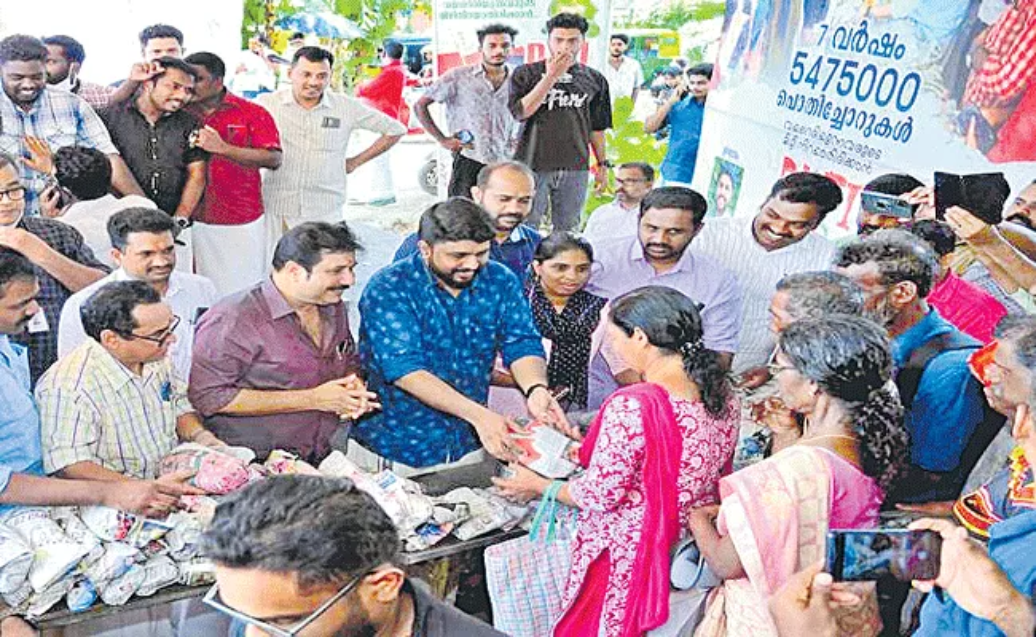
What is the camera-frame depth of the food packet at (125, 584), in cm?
225.2
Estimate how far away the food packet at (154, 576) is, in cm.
230.7
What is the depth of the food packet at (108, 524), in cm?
233.2
